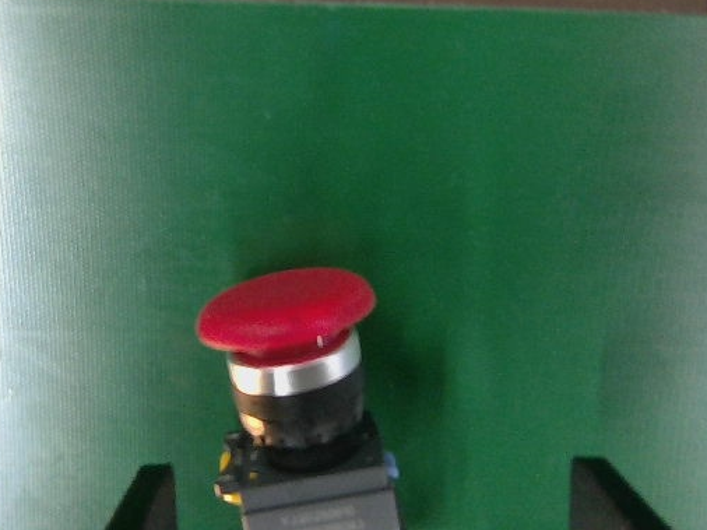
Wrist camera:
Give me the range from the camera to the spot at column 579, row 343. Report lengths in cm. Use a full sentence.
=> The camera is separated from the spot at column 579, row 343 by 16.9 centimeters.
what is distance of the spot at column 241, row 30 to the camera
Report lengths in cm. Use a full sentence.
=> The camera depth at the spot at column 241, row 30 is 14.6 centimeters.
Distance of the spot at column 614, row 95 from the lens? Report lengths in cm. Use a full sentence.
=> The camera sees the spot at column 614, row 95 at a depth of 15.5 centimeters.
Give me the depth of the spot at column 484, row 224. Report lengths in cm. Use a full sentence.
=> The z-distance from the camera to the spot at column 484, row 224 is 16.0 centimeters.
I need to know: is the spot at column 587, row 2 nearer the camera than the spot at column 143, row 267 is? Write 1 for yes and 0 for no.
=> 0
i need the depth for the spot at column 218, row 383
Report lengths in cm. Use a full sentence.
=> The photo places the spot at column 218, row 383 at a depth of 16.4 centimeters.
